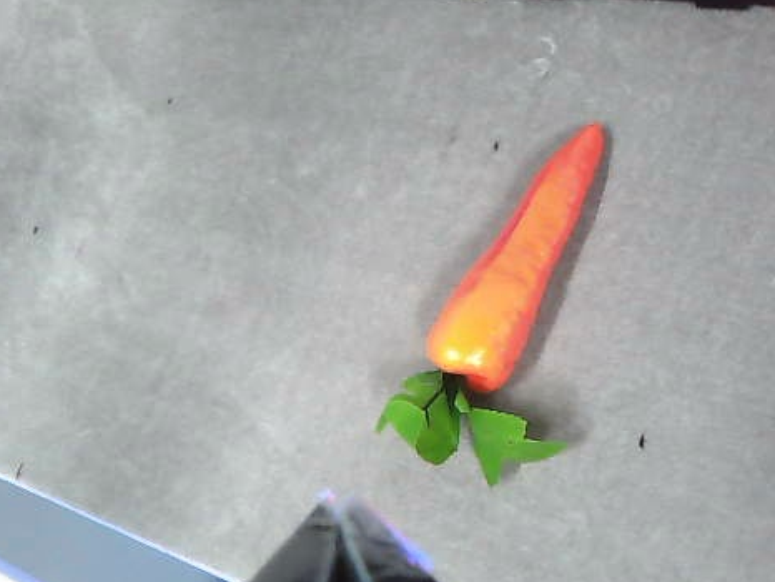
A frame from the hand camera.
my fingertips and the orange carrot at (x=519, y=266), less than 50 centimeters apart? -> yes
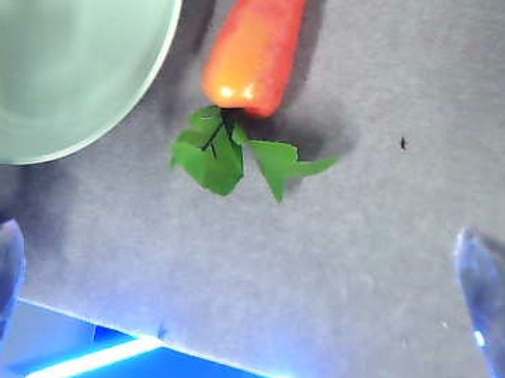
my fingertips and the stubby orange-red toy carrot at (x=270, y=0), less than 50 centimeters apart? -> yes
